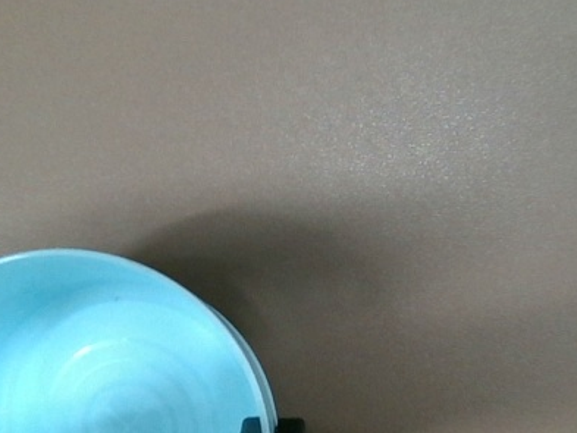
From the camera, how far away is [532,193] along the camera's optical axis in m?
0.18

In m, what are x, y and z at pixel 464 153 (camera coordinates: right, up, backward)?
(0.055, 0.020, -0.178)

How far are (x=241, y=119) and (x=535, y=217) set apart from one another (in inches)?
3.85

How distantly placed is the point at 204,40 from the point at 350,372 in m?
0.12

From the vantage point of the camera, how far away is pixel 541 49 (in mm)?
176

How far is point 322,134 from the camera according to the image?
0.591ft

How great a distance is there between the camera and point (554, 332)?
0.18 m

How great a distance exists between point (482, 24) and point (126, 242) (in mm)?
132

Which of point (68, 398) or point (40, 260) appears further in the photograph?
point (68, 398)

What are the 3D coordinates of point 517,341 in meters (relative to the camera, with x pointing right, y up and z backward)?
(0.074, -0.040, -0.178)

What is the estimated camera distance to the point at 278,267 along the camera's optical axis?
0.18 m

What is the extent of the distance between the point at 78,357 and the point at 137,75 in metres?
0.09

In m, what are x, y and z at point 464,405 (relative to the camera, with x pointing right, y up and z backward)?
(0.058, -0.062, -0.180)

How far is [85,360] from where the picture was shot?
18.6 cm

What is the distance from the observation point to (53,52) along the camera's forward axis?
185mm

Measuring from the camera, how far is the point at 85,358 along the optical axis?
0.19 meters

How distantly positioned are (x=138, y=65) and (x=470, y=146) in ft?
0.35

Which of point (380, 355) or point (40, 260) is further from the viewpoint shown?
point (380, 355)

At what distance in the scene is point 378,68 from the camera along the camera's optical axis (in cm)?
17.9

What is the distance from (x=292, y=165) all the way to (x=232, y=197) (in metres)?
0.02

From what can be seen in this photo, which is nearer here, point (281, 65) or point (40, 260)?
point (40, 260)
